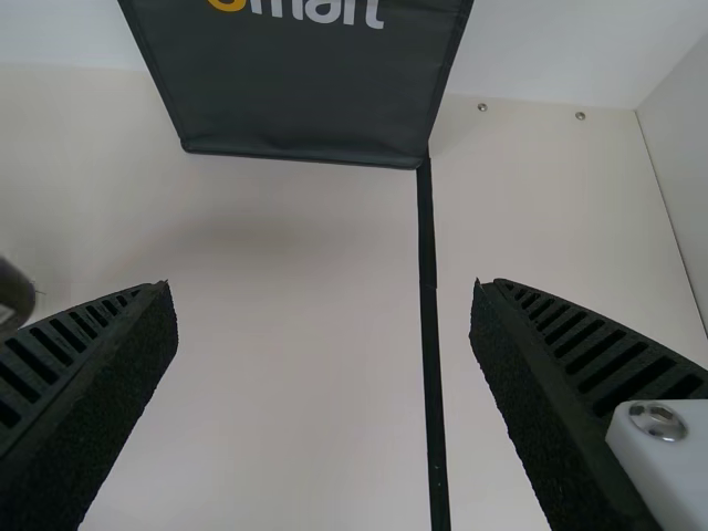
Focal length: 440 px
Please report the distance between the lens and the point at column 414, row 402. 0.421 m
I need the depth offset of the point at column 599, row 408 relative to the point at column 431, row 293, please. -0.401 m
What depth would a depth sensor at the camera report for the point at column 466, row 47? 0.540 m
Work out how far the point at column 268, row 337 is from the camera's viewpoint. 0.437 m
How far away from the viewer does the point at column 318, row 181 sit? 0.522 m
